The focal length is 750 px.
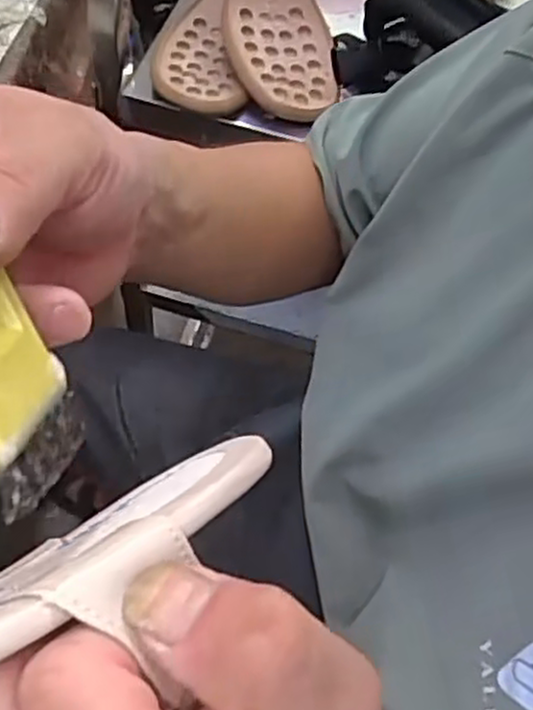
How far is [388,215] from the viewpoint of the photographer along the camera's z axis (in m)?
0.374

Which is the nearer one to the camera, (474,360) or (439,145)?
(474,360)

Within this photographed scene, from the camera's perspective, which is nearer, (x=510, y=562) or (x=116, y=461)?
(x=510, y=562)

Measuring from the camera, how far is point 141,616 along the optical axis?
150 mm

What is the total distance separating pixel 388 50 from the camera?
62.8 cm

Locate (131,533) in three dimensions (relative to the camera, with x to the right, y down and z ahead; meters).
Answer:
(-0.029, 0.038, 0.165)

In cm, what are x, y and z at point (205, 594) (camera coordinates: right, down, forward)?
(-1.2, 4.7, 15.4)

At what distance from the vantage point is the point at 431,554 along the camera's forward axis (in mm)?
321

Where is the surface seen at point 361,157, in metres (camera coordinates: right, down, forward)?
(0.049, -0.102, 0.381)

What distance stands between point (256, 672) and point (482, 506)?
17.4cm

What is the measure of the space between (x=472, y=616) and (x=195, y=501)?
6.45 inches

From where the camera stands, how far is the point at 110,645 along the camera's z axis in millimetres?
145

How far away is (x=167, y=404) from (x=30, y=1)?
0.402 meters

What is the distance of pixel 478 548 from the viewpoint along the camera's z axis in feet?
0.966

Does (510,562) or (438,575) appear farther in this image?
(438,575)

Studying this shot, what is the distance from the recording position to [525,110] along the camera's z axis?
0.300 m

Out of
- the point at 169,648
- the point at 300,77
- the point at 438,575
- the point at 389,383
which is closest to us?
the point at 169,648

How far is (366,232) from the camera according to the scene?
0.392 metres

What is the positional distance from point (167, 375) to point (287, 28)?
0.315m

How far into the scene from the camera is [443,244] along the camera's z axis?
337mm

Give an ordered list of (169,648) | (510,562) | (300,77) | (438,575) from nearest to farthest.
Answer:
1. (169,648)
2. (510,562)
3. (438,575)
4. (300,77)

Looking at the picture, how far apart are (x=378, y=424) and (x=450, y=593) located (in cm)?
8.2

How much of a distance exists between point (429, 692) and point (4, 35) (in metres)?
0.619
